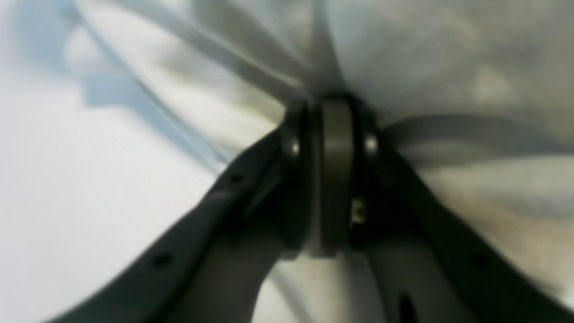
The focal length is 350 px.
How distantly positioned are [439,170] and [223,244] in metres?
0.068

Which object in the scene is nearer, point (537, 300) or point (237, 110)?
point (537, 300)

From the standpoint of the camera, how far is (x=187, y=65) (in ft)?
0.382

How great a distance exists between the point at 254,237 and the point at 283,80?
5.1 centimetres

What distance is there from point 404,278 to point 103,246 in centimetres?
10.2

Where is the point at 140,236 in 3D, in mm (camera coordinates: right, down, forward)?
(-49, 25, 127)

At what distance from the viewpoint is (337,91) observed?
0.106 metres

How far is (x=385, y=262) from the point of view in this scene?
0.086 meters

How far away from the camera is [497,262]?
0.193 feet

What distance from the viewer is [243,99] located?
4.57 inches

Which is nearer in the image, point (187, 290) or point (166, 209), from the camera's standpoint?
point (187, 290)

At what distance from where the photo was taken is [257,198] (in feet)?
0.269

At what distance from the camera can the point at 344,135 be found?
3.55 inches

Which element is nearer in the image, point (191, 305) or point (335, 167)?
point (191, 305)

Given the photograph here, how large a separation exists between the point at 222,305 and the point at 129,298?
2.1 cm

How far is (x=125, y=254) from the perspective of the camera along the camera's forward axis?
0.415ft

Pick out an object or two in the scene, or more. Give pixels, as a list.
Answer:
- shirt (486, 36)

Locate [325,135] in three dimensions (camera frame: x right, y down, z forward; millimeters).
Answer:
(10, -7, 90)
